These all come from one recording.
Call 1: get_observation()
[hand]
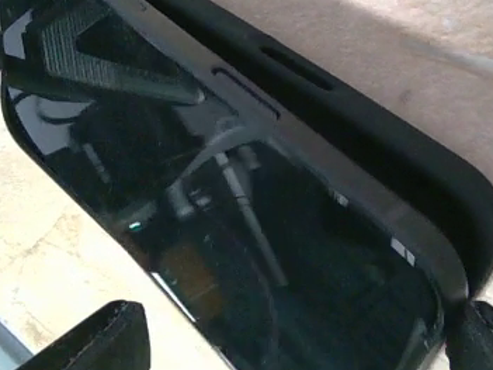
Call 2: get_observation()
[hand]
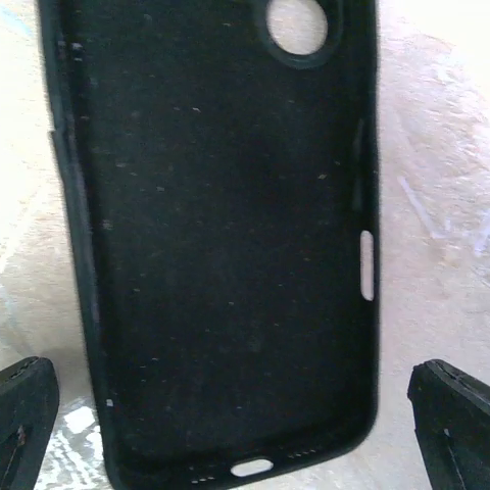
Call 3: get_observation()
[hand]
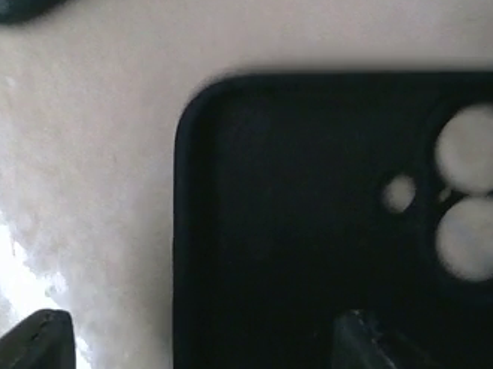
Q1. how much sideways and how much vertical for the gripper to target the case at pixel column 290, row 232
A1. Right 1.7 cm, then up 0.3 cm.

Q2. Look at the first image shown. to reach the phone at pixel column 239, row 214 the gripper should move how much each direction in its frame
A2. Left 1.2 cm, then up 1.1 cm, then forward 2.1 cm.

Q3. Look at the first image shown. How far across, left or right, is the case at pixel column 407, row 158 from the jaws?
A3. Right 2.0 cm.

